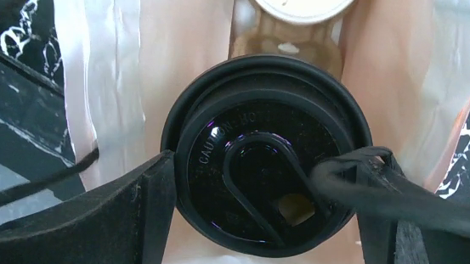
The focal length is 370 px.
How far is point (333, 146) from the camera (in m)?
0.14
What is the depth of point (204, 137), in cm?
13.8
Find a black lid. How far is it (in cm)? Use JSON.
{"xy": [264, 116], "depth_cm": 13.7}
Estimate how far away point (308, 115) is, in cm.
13.7
